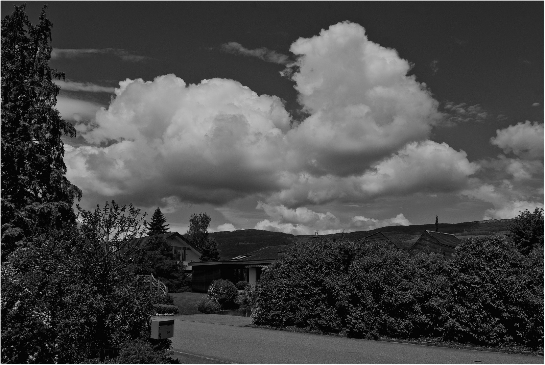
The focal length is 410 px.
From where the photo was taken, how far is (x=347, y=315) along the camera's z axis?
14.5 meters

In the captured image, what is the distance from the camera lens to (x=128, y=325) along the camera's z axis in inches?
371

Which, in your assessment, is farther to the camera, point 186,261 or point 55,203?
point 186,261

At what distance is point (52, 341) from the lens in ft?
27.8

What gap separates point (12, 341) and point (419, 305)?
11377mm

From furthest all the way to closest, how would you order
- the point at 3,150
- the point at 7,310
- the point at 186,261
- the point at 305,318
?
the point at 186,261
the point at 3,150
the point at 305,318
the point at 7,310

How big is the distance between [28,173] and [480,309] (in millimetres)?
20565

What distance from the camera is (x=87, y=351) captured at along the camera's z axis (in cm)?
877

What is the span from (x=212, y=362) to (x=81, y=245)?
4.41 metres

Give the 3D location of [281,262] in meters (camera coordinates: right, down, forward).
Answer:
(0.37, 3.47, 17.84)

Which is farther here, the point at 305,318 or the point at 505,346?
the point at 305,318

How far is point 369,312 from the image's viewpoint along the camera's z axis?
46.3 ft

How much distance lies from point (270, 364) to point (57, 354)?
484 cm

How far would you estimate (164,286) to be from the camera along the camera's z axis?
91.8 ft

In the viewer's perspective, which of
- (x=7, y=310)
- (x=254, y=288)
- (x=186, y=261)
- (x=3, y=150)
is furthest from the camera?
(x=186, y=261)

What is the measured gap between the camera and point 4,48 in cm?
2070

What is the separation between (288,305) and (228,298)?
354 inches

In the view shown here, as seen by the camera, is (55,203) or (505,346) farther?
(55,203)

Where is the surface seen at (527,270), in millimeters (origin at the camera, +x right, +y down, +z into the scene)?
(7285, 2509, 11758)

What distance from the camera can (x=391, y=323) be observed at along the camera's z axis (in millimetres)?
13523

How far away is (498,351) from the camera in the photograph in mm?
11305

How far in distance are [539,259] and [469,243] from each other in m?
1.87

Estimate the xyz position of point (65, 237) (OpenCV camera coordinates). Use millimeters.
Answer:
(-5056, 1352, 10055)
